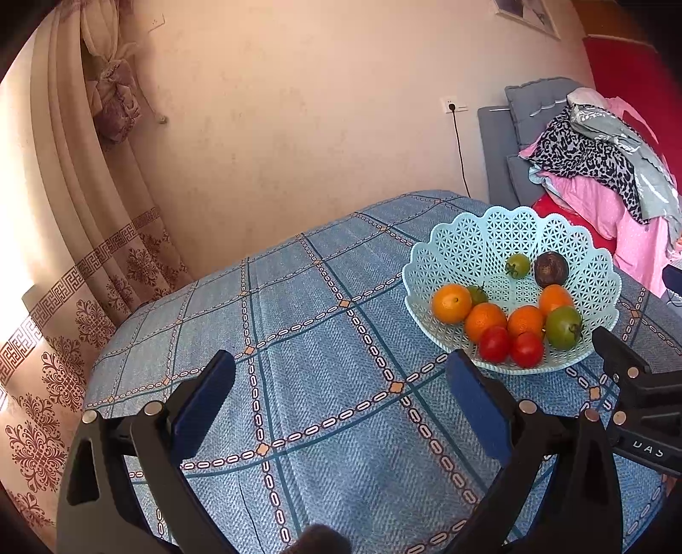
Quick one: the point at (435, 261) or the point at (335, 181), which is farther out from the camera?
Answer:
the point at (335, 181)
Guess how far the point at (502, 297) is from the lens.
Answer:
about 235 millimeters
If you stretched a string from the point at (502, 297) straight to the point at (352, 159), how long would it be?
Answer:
about 1040 millimeters
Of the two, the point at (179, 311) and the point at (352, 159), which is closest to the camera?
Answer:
the point at (179, 311)
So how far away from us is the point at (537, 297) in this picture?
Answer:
about 214 millimeters
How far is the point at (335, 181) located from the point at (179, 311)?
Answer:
about 920 millimeters
